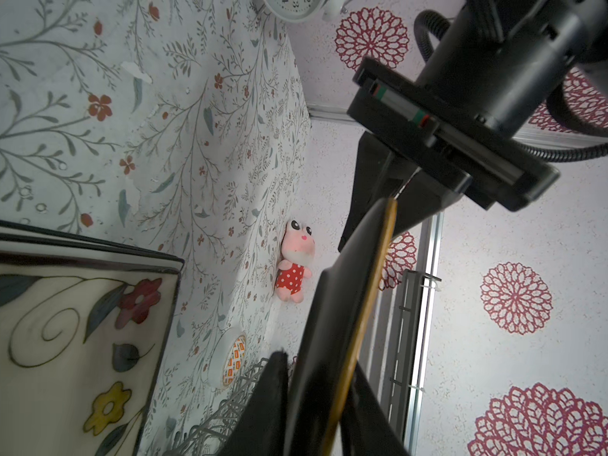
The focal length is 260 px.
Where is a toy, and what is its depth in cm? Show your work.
Location: (298, 243)
Edges: (291, 299), (300, 225)
Apparent size = √((300 − 291)² + (299 − 225)²) = 75 px
Actual size ≈ 19.6 cm
Distance = focal length × actual size ÷ apparent size = 260 × 19.6 ÷ 75 = 67.9 cm
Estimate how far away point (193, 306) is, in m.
0.36
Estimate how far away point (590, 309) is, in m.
0.64
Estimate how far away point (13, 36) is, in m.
0.14
